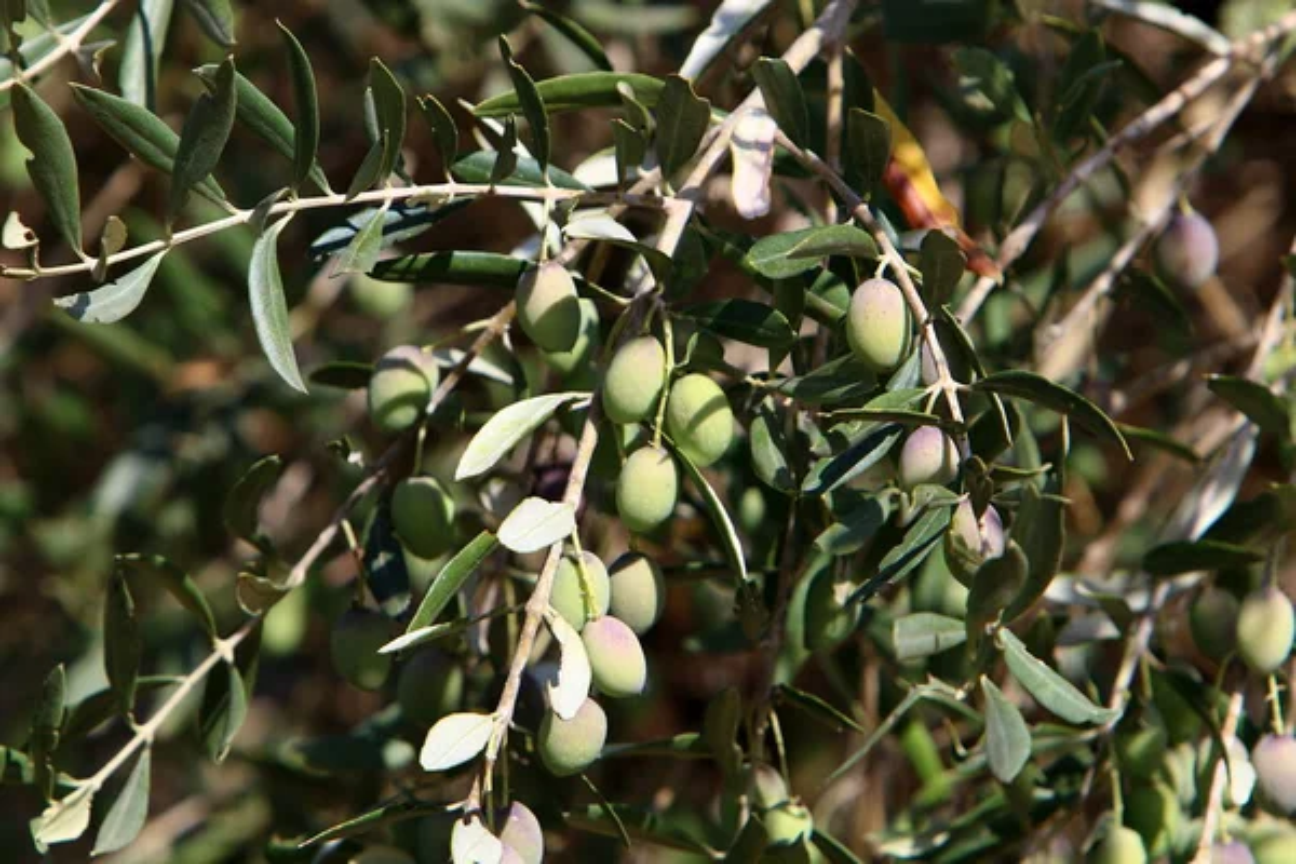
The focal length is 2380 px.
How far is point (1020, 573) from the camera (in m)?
0.487
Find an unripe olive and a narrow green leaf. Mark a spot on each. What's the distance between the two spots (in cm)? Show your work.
Unripe olive: at (880, 325), depth ≈ 51.4 cm
Narrow green leaf: at (579, 93), depth ≈ 60.6 cm
Gap across the image ≈ 9.2 cm
Depth gap = 60.6 - 51.4 = 9.2 cm
Total distance = √(gap across the image² + depth gap²) = √(9.2² + 9.2²) = 13.0 cm
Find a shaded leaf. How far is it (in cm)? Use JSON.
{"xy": [113, 294], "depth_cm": 52.8}
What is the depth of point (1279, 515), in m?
0.606
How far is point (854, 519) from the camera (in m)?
0.546
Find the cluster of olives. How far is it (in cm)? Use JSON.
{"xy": [603, 642], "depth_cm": 51.5}
